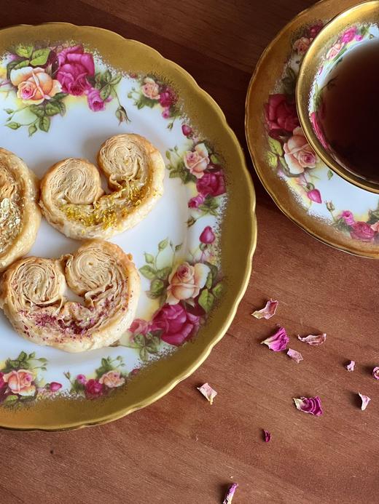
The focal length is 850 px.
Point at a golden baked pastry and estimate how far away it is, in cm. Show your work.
Pixel: (87, 193)
Endpoints: (45, 217), (162, 160)
Span in the image = sqrt((162 - 45)^2 + (217 - 160)^2) = 130 px
Physical span: about 6.7 cm
Depth = focal length * physical span / span in the image = 850 * 6.7 / 130 = 43.8 cm
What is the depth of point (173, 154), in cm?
44.4
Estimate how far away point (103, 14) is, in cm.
45.9
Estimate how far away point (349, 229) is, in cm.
43.1
